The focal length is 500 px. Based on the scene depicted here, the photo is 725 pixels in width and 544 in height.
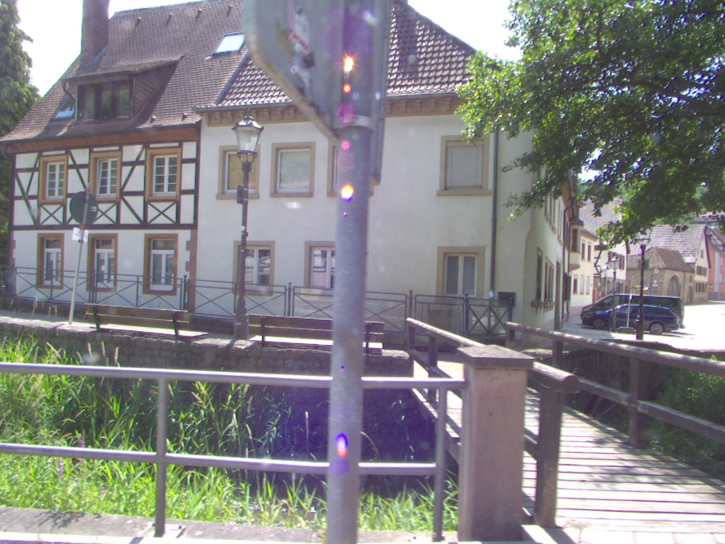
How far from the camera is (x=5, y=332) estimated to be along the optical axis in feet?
28.1

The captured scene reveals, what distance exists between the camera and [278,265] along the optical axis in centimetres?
1485

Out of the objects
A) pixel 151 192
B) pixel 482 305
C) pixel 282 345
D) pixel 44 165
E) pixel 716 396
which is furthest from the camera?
pixel 44 165

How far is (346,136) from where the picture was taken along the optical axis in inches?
80.2

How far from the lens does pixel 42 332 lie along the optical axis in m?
8.25

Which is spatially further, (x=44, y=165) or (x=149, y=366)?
(x=44, y=165)

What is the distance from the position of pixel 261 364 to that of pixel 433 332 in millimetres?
2807

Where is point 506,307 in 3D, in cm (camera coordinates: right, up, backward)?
(381, -90, -1335)

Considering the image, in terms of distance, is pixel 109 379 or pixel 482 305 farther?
pixel 482 305

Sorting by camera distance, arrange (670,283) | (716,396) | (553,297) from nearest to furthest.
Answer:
(716,396), (553,297), (670,283)

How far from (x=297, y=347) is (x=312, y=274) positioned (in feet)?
24.5

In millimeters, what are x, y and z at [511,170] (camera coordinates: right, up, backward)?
(3640, 2379, -12375)

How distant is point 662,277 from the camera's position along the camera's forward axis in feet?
220

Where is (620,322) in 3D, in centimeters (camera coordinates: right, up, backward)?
(1380, -261, -2721)

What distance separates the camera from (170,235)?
623 inches

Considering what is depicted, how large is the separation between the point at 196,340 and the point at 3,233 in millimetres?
16775

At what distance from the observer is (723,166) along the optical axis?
1165cm

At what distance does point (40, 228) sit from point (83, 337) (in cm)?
1204

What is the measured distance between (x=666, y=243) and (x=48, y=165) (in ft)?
271

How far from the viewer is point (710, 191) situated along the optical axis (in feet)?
43.4

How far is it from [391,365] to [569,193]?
526 centimetres

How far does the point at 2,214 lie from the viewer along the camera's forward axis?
1964 centimetres

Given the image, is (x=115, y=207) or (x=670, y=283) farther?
(x=670, y=283)
